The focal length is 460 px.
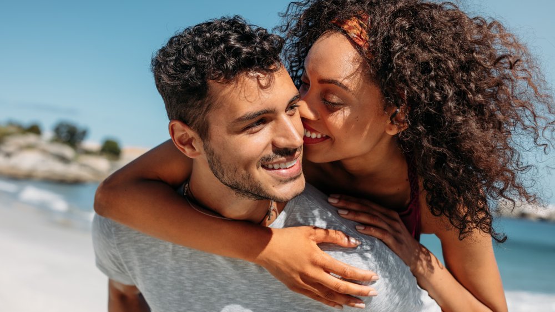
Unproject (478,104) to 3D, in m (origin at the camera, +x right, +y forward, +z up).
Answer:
(1.04, 2.38, 0.27)

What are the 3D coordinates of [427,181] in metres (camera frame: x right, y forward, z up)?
(0.82, 2.53, -0.14)

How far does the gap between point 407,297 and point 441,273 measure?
0.34 m

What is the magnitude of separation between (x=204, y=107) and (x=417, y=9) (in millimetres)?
1275

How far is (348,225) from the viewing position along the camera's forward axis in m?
2.34

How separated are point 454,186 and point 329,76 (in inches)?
34.7

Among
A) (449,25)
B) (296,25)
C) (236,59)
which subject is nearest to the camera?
(236,59)

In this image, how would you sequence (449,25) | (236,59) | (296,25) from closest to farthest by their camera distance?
(236,59) < (449,25) < (296,25)

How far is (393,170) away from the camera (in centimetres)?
284

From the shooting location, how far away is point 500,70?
2508 mm

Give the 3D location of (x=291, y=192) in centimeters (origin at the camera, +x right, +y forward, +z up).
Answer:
(7, 213, -17)

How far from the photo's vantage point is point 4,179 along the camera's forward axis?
22.1 meters

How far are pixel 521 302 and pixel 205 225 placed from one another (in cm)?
923

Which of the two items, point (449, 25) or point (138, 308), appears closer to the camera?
point (449, 25)

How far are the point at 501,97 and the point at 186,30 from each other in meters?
1.70

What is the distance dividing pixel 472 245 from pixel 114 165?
3440 cm

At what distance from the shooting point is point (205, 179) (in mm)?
2365

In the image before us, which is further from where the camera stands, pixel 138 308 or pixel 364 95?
pixel 138 308

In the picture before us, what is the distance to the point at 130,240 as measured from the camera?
97.7 inches

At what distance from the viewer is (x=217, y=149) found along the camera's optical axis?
2135mm

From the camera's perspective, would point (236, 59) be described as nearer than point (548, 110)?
Yes

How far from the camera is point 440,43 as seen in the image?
7.73 ft

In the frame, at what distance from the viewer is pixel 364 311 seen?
85.3 inches
